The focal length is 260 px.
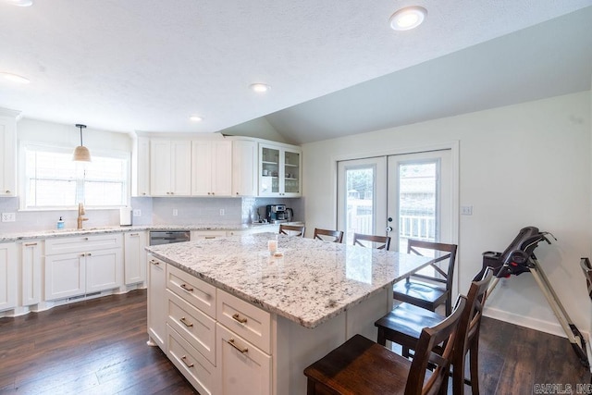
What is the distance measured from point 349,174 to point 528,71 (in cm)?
248

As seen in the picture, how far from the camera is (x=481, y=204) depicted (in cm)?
306

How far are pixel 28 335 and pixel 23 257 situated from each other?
94cm

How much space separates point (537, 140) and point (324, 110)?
253cm

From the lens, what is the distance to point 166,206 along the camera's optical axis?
4398 mm

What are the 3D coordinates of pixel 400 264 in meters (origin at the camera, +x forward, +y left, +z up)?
(1.84, -0.72, -0.46)

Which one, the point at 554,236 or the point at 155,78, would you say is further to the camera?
the point at 554,236

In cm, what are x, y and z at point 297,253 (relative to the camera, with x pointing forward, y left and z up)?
(215, -1, -45)

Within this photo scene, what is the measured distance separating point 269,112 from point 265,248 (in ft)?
5.45

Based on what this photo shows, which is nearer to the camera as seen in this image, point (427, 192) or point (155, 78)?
point (155, 78)

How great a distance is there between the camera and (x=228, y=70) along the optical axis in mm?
2102

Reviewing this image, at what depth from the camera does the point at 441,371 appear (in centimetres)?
107

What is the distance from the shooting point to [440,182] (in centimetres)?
340

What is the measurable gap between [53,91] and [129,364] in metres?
2.57

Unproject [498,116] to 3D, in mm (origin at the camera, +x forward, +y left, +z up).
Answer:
(2951, -2257, 909)

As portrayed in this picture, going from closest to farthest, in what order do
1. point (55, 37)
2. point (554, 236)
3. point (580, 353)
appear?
point (55, 37)
point (580, 353)
point (554, 236)

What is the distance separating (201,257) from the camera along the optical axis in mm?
1959

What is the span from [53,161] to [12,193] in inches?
27.7

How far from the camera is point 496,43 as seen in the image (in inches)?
92.5

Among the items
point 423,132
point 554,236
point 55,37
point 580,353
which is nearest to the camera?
point 55,37

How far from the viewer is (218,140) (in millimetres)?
4242

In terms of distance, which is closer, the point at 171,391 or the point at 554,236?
the point at 171,391

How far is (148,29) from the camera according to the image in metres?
1.56
